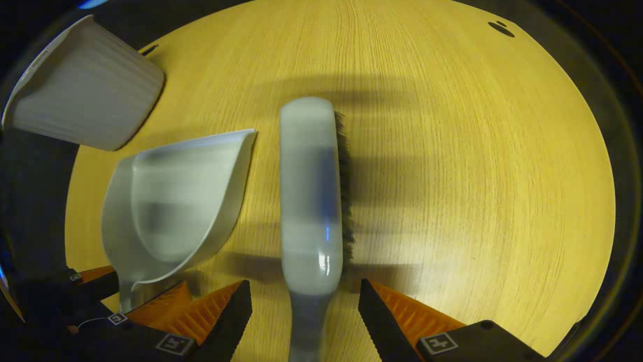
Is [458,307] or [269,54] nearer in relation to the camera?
[458,307]

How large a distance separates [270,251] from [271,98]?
15.9 cm

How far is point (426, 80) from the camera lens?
7.12 inches

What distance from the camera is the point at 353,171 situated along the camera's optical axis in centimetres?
17.2

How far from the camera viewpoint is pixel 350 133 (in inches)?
7.07

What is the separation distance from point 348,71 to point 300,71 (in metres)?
0.047

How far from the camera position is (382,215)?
0.162 m

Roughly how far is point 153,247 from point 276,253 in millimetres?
146

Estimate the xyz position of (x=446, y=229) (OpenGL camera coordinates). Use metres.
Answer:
(0.099, -0.039, -0.152)

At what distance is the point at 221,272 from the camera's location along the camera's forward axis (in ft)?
0.563

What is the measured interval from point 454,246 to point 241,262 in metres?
0.178

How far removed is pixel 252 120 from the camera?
19.7cm

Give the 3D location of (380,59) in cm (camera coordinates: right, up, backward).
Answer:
(6.3, 14.1, -19.3)

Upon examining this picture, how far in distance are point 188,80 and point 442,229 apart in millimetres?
342

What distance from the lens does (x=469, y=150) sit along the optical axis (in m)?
0.161

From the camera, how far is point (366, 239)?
0.160 metres

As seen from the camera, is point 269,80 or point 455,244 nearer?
point 455,244

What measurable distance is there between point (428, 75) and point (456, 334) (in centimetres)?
23.2

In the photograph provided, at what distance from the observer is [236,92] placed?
0.209 meters

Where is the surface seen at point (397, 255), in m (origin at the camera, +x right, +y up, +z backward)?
(0.058, -0.062, -0.154)
